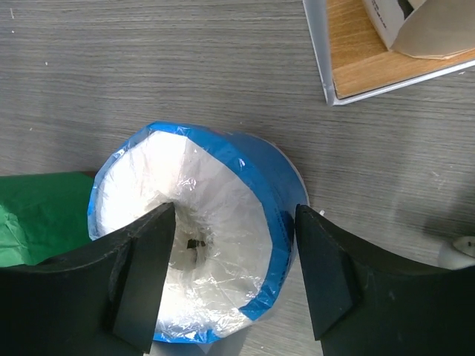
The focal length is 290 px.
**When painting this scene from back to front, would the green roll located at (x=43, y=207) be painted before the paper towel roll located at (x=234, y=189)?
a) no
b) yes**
b)

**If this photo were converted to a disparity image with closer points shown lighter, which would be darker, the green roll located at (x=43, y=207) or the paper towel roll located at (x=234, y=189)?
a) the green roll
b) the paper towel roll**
a)

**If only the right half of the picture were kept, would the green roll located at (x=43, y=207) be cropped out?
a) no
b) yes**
b)

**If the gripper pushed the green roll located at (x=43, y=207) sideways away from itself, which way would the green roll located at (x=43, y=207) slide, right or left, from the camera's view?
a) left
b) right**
a)

